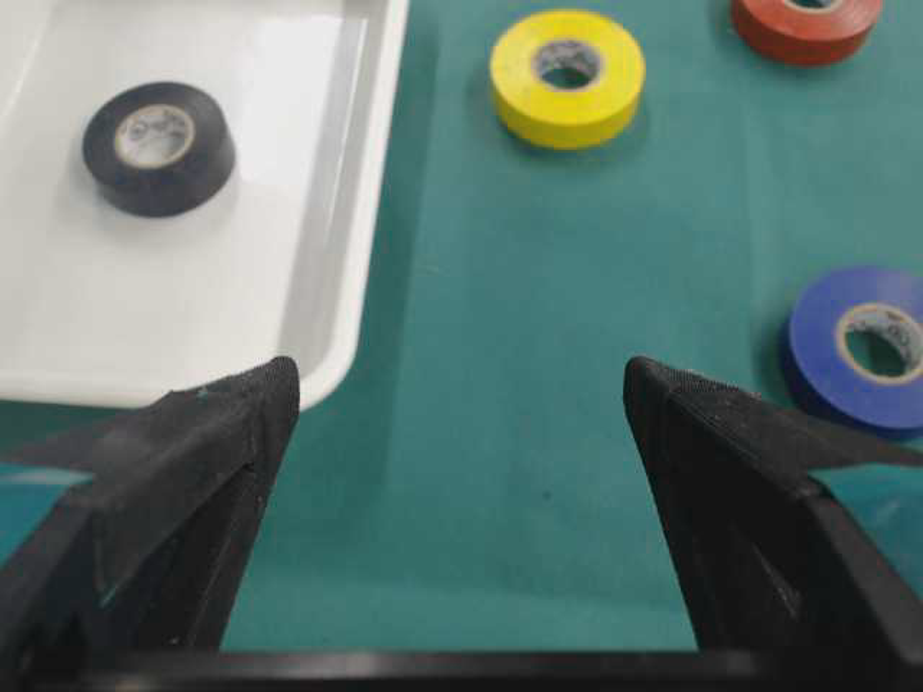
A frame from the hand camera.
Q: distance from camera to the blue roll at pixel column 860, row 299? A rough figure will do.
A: 385 millimeters.
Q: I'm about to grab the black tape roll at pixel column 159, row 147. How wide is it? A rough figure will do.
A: 64 millimeters.
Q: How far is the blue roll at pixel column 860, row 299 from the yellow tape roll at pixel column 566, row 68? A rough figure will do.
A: 185 millimeters.
